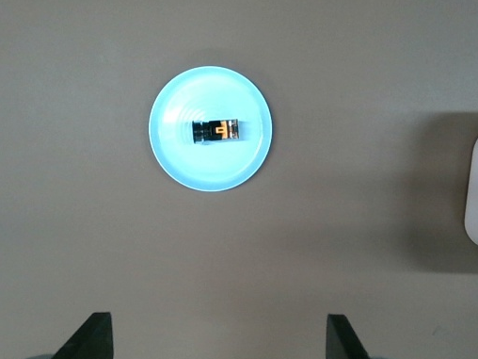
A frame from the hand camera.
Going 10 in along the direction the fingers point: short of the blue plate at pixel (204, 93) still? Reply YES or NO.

YES.

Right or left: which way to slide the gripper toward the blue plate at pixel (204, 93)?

Left.

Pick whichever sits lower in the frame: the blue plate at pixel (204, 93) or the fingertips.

The fingertips.

